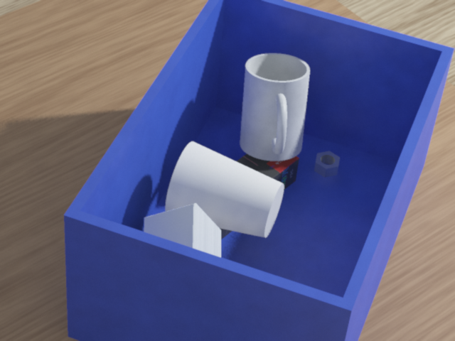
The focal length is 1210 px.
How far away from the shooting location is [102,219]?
1.039 metres

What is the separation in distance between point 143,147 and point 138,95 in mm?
254

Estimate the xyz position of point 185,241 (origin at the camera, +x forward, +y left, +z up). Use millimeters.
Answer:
(1070, 37, -63)

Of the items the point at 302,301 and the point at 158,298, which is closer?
the point at 302,301

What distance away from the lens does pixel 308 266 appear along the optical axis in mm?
1241

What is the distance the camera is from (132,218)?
1.211 metres

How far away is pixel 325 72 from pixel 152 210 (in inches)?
9.53

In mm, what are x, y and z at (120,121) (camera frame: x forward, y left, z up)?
(1382, 123, 56)

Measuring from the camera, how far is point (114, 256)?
3.451ft

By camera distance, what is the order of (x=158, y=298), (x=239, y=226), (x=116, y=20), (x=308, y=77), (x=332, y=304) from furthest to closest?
1. (x=116, y=20)
2. (x=308, y=77)
3. (x=239, y=226)
4. (x=158, y=298)
5. (x=332, y=304)

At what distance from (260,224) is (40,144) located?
310mm

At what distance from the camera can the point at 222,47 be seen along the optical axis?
1.346m

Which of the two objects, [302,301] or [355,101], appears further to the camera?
[355,101]

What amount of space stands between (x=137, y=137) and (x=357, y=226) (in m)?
0.282

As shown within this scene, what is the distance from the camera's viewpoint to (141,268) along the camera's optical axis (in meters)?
1.049

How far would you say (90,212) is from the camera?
107.4 centimetres

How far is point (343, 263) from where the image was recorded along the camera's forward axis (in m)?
1.247
